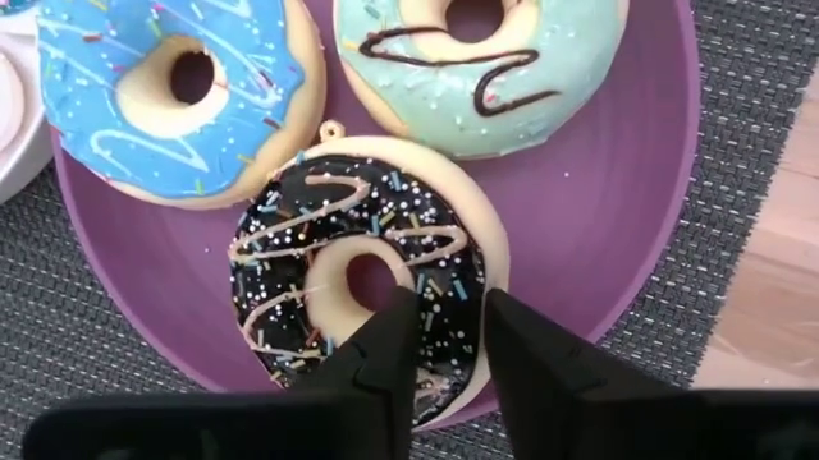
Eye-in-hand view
In 3D, how far are the fingertips from the donut at (186, 81)? Reply in plain English.
=> Straight-line range from the fingertips to the donut at (186, 81): 4.3 in.
alignment move for the purple plate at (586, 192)? Reply in plain English.
=> The gripper is lined up with the purple plate once it moves 1.8 in right and 0.8 in up.
